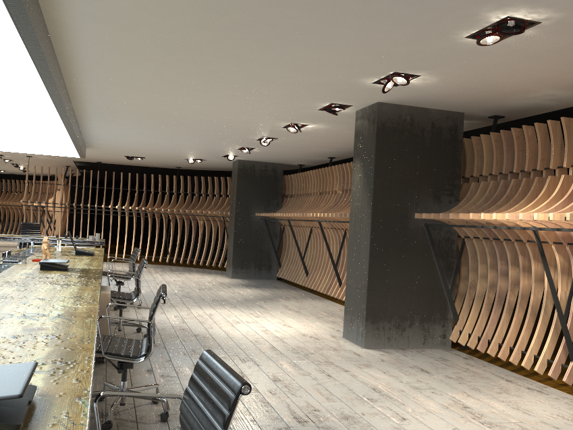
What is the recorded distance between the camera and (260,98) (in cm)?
697

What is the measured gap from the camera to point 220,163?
15243 millimetres

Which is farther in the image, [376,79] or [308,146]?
[308,146]

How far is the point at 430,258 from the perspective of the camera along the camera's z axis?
6.95 m

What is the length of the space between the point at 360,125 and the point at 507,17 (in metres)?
3.32

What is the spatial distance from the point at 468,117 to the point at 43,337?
19.4 ft

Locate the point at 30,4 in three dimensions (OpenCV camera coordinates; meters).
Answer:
(-1.61, -1.32, 3.75)

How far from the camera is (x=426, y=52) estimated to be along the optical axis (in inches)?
189

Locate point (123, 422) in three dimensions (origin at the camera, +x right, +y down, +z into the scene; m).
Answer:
(-1.05, 1.34, 3.85)

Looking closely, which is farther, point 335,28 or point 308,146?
point 308,146

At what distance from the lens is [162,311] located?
847 cm

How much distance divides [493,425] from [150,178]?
72.6 ft

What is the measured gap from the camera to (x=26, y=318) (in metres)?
3.21

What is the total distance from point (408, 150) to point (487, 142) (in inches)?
36.6

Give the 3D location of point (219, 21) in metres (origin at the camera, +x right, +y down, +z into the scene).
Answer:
(-0.49, -1.40, 4.33)

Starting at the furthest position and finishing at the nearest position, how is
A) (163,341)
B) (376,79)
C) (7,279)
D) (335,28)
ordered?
1. (163,341)
2. (376,79)
3. (7,279)
4. (335,28)

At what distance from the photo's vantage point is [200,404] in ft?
6.60

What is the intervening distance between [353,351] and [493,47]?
3.48m

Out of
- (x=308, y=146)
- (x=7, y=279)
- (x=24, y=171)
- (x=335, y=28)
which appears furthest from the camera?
(x=24, y=171)

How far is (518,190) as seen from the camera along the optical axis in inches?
245

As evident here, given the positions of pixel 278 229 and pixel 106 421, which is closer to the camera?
pixel 106 421

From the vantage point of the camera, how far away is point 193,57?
5350 millimetres

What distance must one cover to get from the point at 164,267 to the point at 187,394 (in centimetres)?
1396
